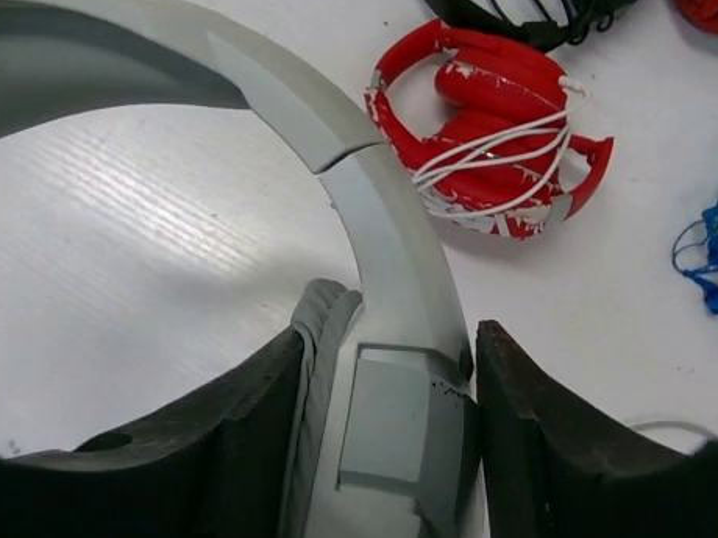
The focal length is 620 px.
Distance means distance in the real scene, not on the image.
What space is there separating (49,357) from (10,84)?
0.287 meters

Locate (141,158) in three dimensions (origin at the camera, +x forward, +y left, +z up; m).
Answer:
(0.408, 0.139, 0.072)

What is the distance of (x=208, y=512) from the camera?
0.068 meters

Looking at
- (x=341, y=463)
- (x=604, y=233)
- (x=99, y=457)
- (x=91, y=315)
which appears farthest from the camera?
(x=604, y=233)

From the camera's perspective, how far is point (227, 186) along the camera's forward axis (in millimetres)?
409

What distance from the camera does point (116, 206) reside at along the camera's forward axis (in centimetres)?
40.4

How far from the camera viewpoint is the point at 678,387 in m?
0.410

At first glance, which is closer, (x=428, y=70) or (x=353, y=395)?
(x=353, y=395)

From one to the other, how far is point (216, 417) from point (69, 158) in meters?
0.369

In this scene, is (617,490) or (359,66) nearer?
(617,490)

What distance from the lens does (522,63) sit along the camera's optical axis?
35.1 cm

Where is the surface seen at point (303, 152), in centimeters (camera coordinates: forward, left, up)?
(11.9, 1.0, 2.3)

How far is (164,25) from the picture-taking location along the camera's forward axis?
11.8 cm

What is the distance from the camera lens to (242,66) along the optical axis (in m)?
0.119

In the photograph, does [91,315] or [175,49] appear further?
[91,315]

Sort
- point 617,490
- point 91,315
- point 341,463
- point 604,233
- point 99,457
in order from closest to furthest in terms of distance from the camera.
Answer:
point 617,490 < point 99,457 < point 341,463 < point 91,315 < point 604,233

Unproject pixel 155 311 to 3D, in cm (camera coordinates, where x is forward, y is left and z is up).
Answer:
(39.7, 12.6, -2.6)

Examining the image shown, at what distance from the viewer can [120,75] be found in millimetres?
132

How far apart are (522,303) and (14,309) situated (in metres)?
0.320

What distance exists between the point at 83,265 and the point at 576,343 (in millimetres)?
325

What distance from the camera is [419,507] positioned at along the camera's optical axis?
107mm

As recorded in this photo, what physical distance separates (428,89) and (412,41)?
0.038m

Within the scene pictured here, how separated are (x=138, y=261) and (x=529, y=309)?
10.13 inches
